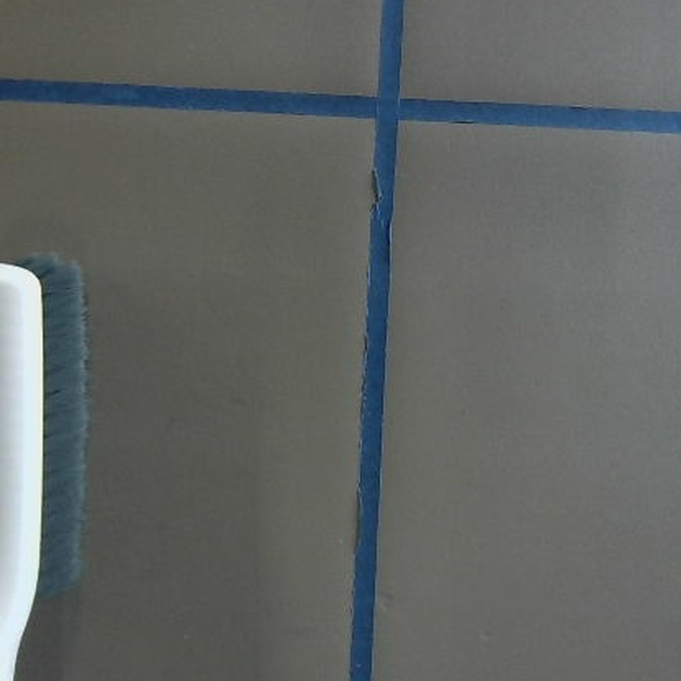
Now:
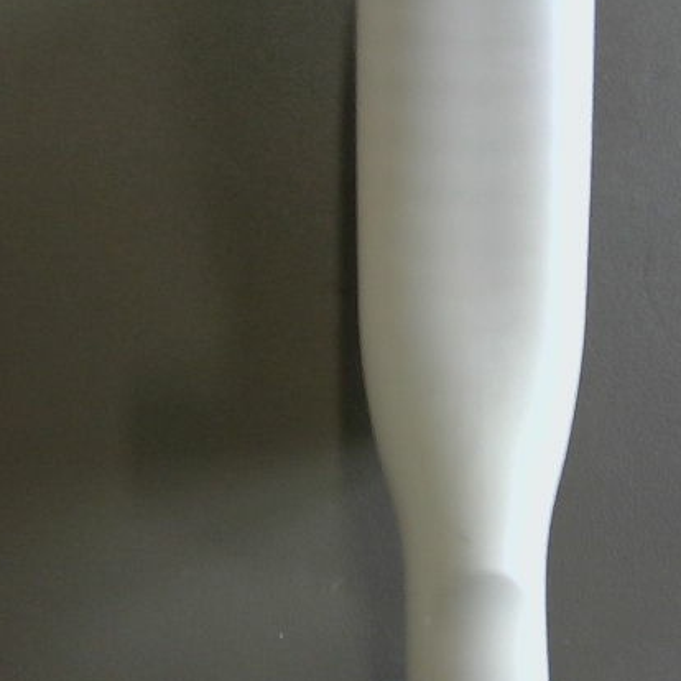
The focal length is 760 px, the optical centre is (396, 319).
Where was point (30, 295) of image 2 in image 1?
out of view
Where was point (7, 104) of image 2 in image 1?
out of view
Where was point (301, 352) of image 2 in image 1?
out of view
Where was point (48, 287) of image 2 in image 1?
out of view
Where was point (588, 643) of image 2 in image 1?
out of view
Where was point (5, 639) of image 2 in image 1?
out of view
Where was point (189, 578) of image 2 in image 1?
out of view
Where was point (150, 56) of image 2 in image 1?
out of view
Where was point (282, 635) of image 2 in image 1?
out of view
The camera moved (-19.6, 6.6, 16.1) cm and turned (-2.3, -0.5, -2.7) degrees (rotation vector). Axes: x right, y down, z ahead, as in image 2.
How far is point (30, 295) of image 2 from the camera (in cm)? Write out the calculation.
In image 1: out of view, so can't triangulate
Estimated depth ≈ 19.1 cm
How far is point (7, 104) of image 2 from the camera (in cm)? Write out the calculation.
In image 1: out of view, so can't triangulate
Estimated depth ≈ 18.9 cm
